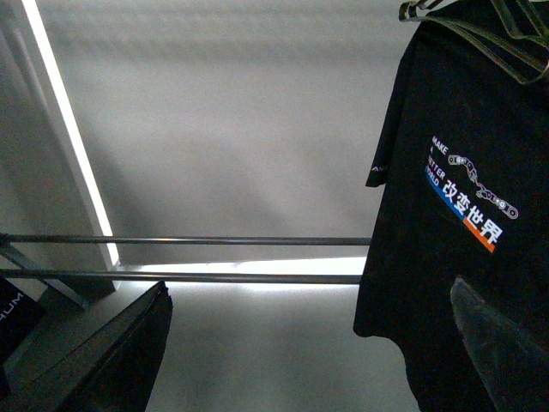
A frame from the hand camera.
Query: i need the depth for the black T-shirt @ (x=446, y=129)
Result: 54.0cm
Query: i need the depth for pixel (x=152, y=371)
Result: 8.8cm
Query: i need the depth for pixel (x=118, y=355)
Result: 7.3cm
